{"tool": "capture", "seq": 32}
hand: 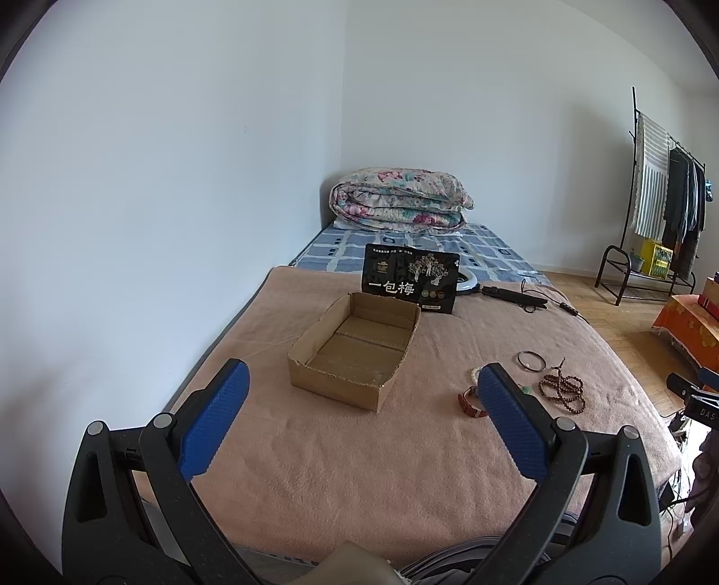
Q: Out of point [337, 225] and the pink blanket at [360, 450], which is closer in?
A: Between point [337, 225] and the pink blanket at [360, 450], the lens is nearest to the pink blanket at [360, 450].
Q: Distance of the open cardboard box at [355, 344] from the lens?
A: The camera is separated from the open cardboard box at [355, 344] by 0.54 meters.
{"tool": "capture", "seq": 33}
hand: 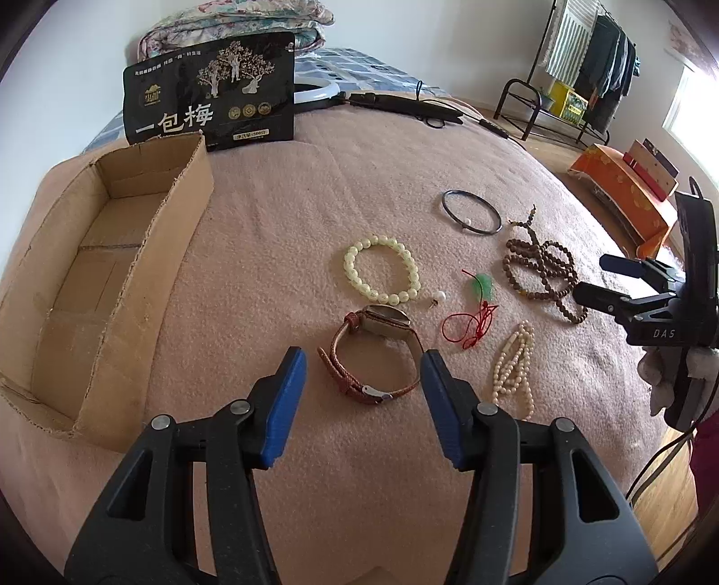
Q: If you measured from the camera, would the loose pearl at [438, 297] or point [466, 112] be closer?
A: For the loose pearl at [438, 297] versus point [466, 112], closer to the camera is the loose pearl at [438, 297].
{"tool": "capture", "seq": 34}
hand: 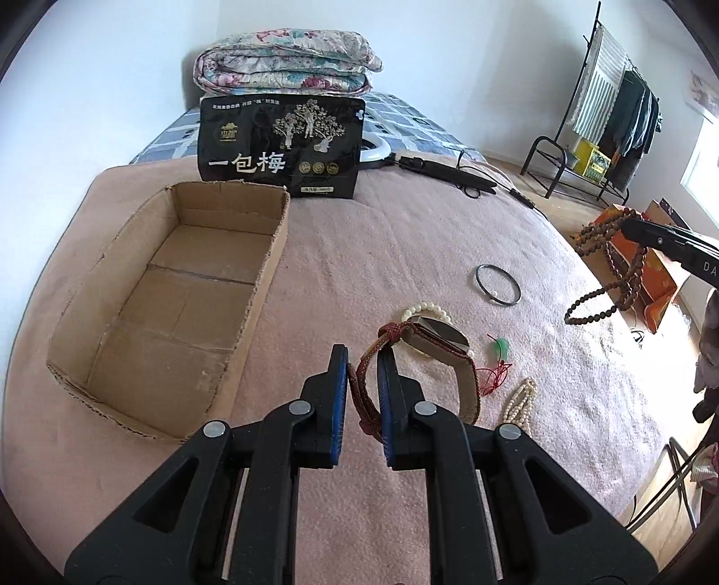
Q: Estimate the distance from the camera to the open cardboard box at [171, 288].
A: The distance between the lens and the open cardboard box at [171, 288] is 0.24 meters.
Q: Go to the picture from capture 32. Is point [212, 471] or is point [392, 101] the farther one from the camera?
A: Between point [212, 471] and point [392, 101], the object deeper in the scene is point [392, 101].
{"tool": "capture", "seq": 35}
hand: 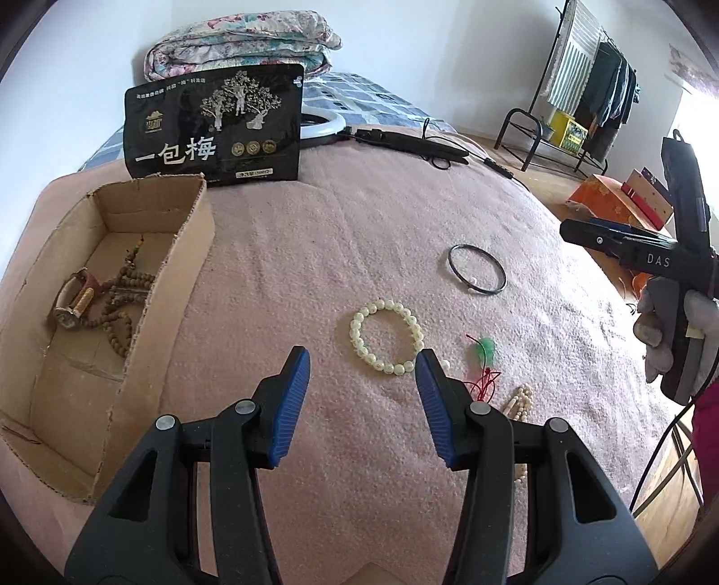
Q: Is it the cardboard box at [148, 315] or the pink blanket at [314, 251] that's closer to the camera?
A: Weighing the cardboard box at [148, 315] against the pink blanket at [314, 251] for camera distance, the nearer is the cardboard box.
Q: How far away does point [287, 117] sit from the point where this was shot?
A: Point [287, 117] lies at roughly 0.27 meters from the camera.
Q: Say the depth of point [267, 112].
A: In this image, the depth of point [267, 112] is roughly 0.27 meters.
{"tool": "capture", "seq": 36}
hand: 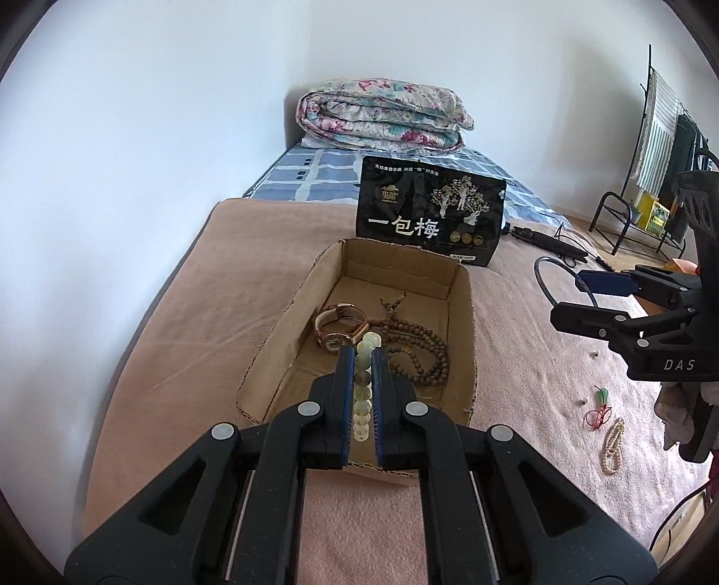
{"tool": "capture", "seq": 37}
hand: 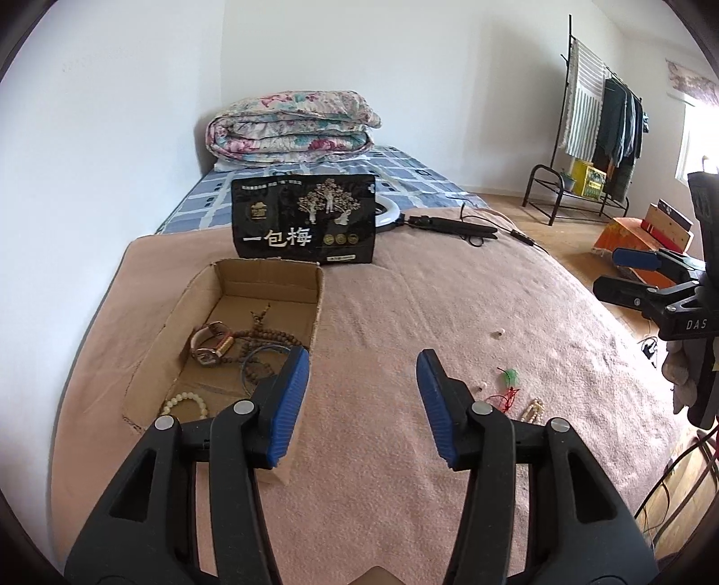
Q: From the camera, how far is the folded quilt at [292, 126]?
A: Looking through the camera, the folded quilt at [292, 126] is about 0.98 meters away.
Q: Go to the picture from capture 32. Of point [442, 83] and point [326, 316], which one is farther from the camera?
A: Of point [326, 316] and point [442, 83], the one sitting further away is point [442, 83].
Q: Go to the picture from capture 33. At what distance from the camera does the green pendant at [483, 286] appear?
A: Along the camera's viewing axis, the green pendant at [483, 286] is 0.21 meters out.
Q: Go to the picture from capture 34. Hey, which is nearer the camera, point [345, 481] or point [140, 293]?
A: In the depth comparison of point [345, 481] and point [140, 293], the closer one is point [345, 481].
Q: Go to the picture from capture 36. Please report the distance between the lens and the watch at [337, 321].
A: The z-distance from the camera to the watch at [337, 321] is 0.32 meters.
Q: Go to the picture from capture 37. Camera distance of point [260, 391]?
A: Point [260, 391] has a depth from the camera of 0.08 meters.
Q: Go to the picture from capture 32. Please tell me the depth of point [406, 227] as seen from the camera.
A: Seen from the camera, point [406, 227] lies at a depth of 1.41 meters.
